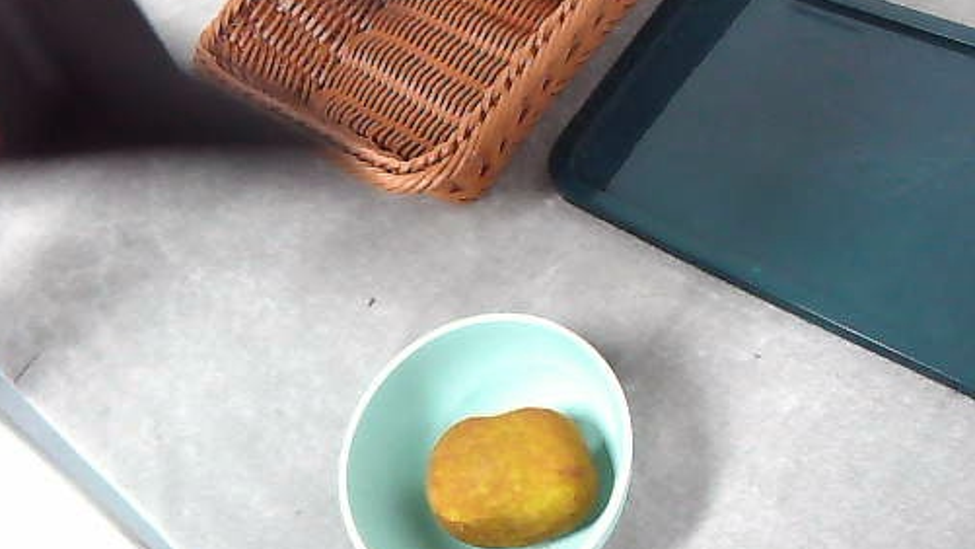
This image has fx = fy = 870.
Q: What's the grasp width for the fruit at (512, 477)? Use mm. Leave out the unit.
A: 70
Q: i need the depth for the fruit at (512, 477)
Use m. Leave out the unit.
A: 0.345
